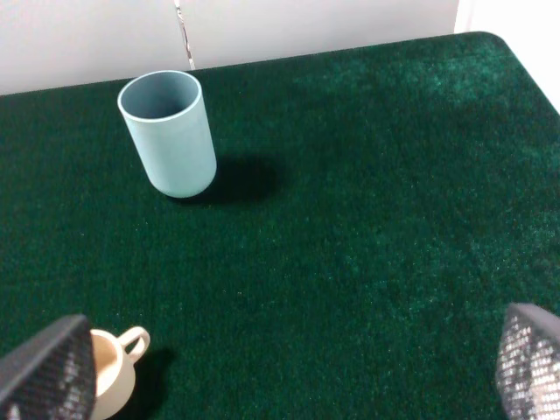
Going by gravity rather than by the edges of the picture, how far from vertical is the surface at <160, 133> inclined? 3°
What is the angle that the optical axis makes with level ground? 49°
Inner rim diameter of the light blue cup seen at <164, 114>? 67mm
